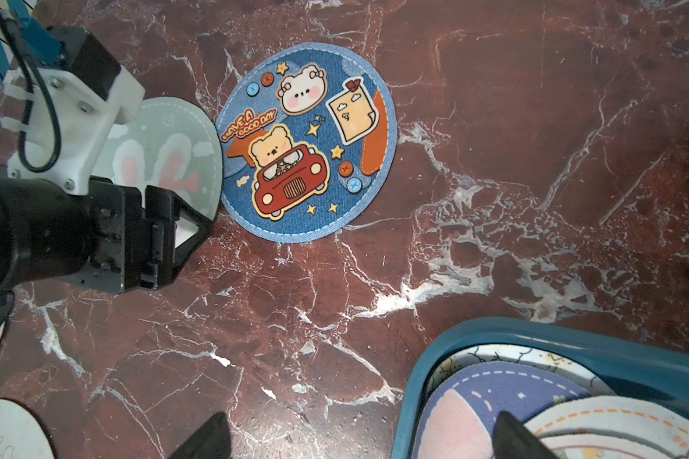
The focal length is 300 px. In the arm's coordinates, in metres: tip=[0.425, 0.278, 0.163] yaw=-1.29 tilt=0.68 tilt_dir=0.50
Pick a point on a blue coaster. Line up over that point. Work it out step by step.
Blue coaster: pixel (306, 125)
Going straight down, the gripper lands at: (390, 365)
Offset right in the image ≈ -0.076 m
Offset up in the image ≈ 0.200 m
Image right, in the arm's axes = (cos(yaw), sin(yaw)) = (cos(-1.29), sin(-1.29)) = (0.277, -0.961)
Image up, in the arm's axes = (-sin(yaw), cos(yaw)) = (0.961, 0.277)
Move = offset right * image right + offset up * image up = -0.076 * (0.277, -0.961) + 0.200 * (0.961, 0.277) = (0.171, 0.128) m
New position = tip + move = (0.425, 0.278) + (0.171, 0.128) = (0.596, 0.406) m
Length of the move = sqrt(0.171^2 + 0.128^2) = 0.214 m
Lined up already (within 0.02 m)? 0.214 >= 0.02, so no
